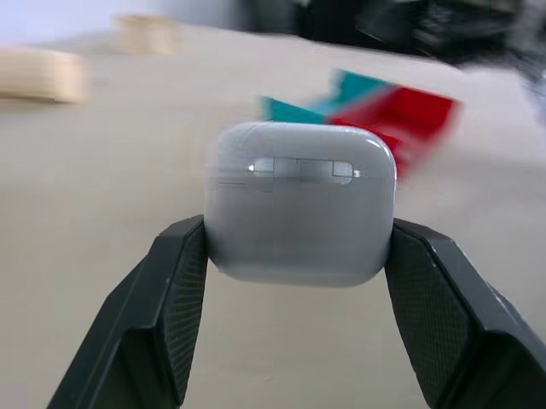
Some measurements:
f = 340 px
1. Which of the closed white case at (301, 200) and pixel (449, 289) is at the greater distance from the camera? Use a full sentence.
Out of the closed white case at (301, 200) and pixel (449, 289), the one further from the camera is the closed white case at (301, 200).
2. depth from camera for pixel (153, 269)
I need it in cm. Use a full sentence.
Looking through the camera, pixel (153, 269) is about 6.9 cm away.
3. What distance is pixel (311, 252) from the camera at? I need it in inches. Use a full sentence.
Measured from the camera, pixel (311, 252) is 3.5 in away.
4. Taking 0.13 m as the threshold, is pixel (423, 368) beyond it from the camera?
no
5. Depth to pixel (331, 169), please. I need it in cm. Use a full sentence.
The range from the camera to pixel (331, 169) is 8.7 cm.
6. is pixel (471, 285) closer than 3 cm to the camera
no
